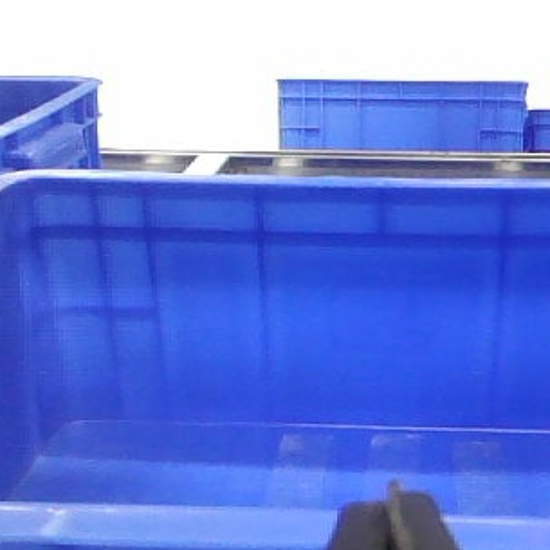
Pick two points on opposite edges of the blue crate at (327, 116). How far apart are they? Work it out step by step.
Physical span ≈ 42.3 cm
Opposite edges: (280, 114), (523, 117)
Span in the image = √((523 − 280)² + (117 − 114)²) = 243 px
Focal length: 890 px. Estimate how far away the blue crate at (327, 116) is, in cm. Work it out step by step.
Depth = focal length × physical span / span in the image = 890 × 42.3 / 243 = 154.9 cm
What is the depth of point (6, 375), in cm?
48.6
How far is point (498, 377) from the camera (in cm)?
54.1
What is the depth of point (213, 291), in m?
0.53
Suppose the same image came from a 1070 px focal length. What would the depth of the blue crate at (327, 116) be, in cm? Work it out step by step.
Depth = focal length × physical span / span in the image = 1070 × 42.3 / 243 = 186.3 cm
